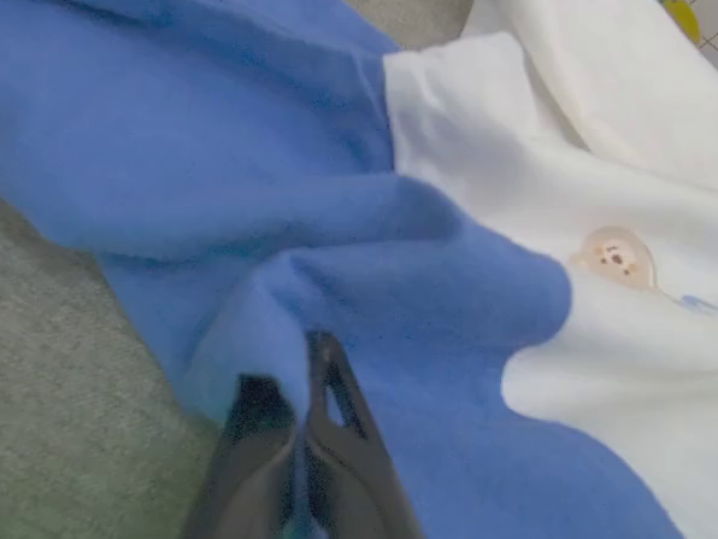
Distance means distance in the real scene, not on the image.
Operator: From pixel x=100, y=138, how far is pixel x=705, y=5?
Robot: 78.8cm.
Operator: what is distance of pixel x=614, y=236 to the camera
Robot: 17.2cm.
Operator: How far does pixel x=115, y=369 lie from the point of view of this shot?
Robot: 10.3cm.
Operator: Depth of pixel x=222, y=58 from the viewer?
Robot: 13.5cm.
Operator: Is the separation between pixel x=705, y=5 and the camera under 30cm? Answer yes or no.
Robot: No.
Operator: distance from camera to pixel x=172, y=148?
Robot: 12.0cm.
